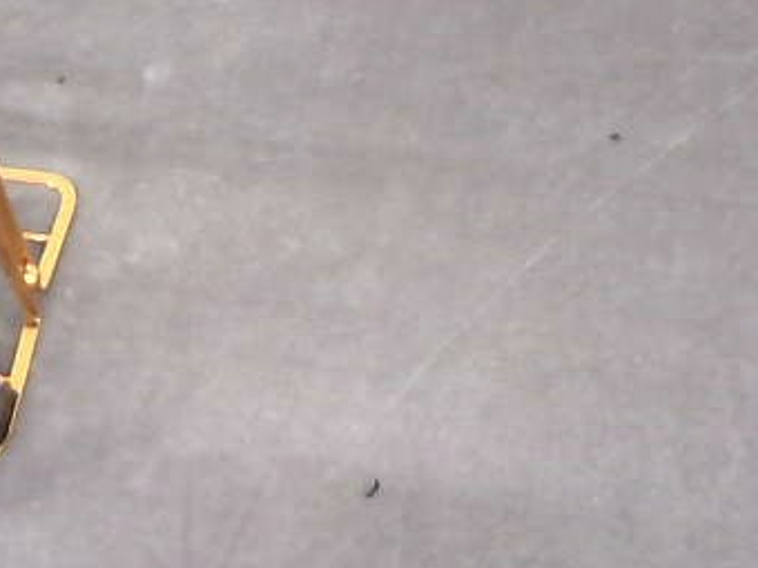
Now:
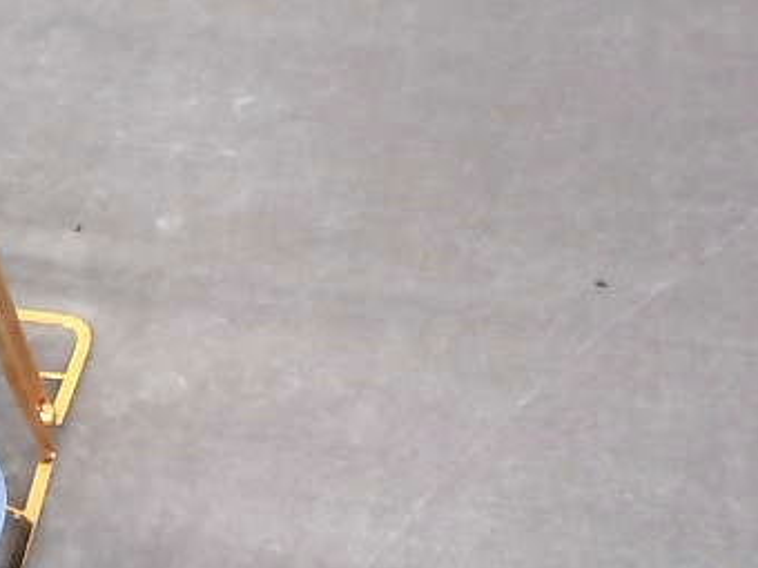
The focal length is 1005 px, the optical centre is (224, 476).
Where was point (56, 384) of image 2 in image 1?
[41, 245]
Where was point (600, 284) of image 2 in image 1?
[615, 137]
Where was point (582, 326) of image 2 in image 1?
[595, 182]
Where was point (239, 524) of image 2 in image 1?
[233, 391]
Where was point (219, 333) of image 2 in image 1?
[211, 191]
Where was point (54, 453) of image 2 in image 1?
[39, 318]
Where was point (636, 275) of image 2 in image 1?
[653, 127]
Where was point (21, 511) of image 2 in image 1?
[5, 378]
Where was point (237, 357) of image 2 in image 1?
[230, 217]
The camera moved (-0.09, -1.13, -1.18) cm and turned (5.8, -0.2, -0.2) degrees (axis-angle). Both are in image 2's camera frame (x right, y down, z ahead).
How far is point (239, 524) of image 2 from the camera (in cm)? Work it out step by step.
Match in image 1: (233, 391)
Lens distortion: small
Without the rotation = (233, 391) rotated by (-5.8, 0.2, 0.2) degrees = (237, 493)
Shift in y = 493 - 524 = -31 px
Pixels from centre = 493 - 476 = 17 px
Depth = (focal length · move down - pixels from centre · move ahead) / shift = (1005 · (-1.13) - 17 · (-1.18)) / (-31) = (-1135.65 - (-20.06)) / (-31) = -1115.59 / (-31) = 36.0 cm
